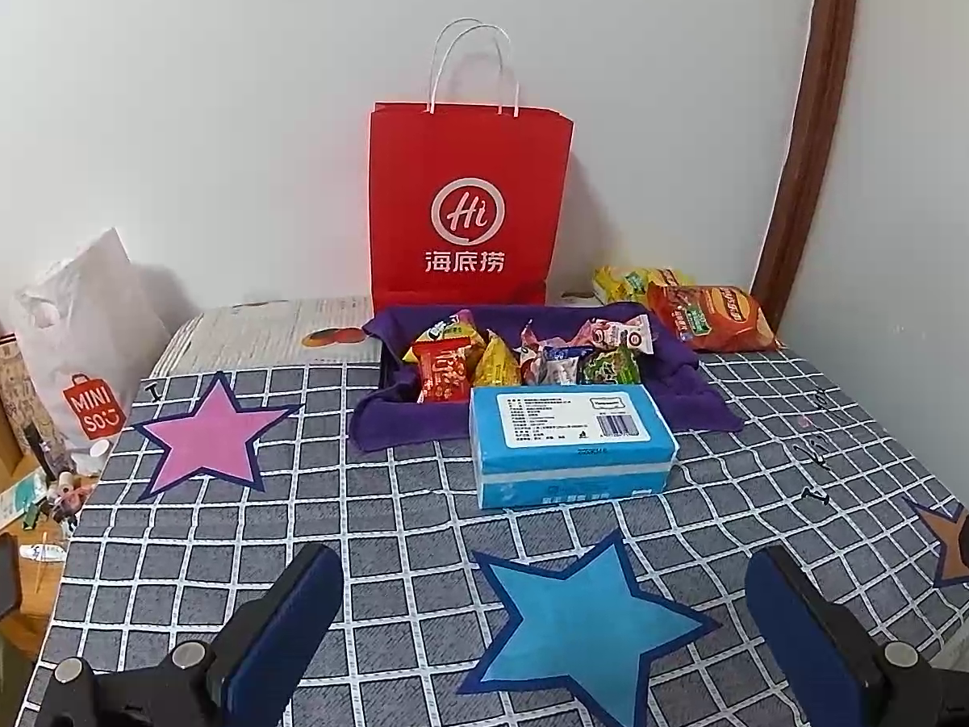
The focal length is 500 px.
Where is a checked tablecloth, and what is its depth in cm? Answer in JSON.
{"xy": [392, 535], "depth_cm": 34.4}
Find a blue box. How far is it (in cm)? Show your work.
Position in the image: (571, 444)
Endpoints: (473, 450), (674, 438)
Size in the image = sqrt((674 - 473)^2 + (450 - 438)^2) = 201 px
True size: about 15.9 cm
Distance from the camera = focal length * true size / size in the image = 500 * 15.9 / 201 = 39.6 cm
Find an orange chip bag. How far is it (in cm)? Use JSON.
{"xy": [715, 317], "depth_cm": 63.4}
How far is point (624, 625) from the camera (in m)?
0.30
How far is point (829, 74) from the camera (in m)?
0.60
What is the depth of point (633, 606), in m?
0.31
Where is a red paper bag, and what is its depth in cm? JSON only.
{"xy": [469, 204], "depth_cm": 52.8}
